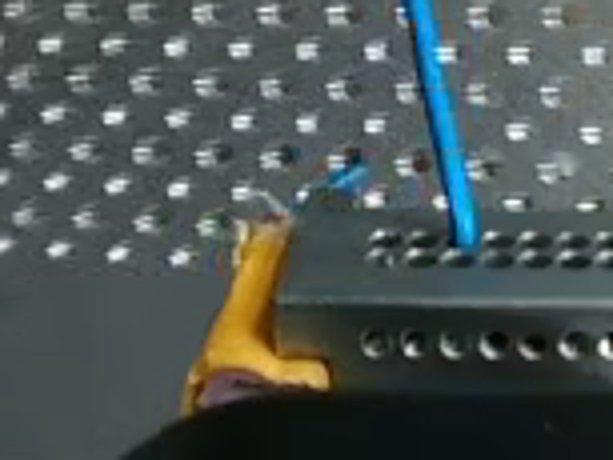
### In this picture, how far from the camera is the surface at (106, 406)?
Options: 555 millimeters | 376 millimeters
376 millimeters

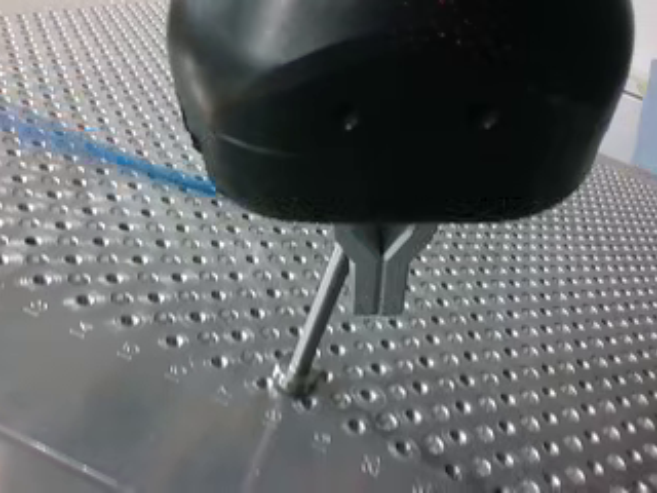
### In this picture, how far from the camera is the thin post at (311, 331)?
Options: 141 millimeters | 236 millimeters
236 millimeters

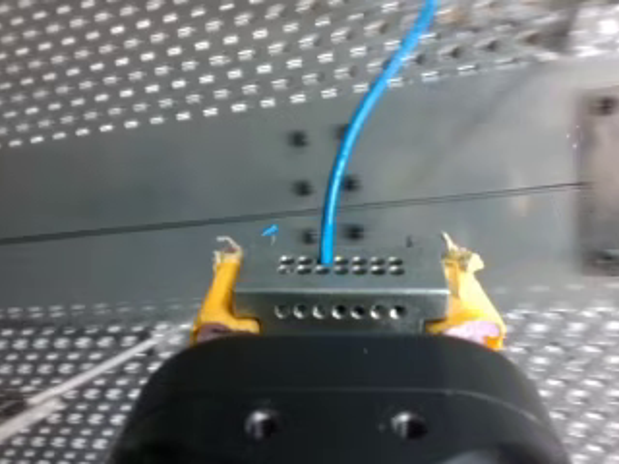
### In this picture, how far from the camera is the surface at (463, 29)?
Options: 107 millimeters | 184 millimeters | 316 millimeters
316 millimeters

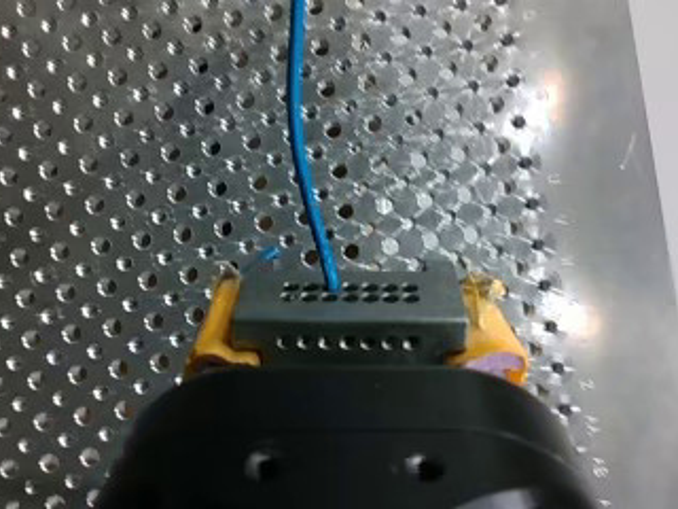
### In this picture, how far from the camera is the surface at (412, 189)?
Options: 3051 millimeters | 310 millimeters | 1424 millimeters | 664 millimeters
310 millimeters

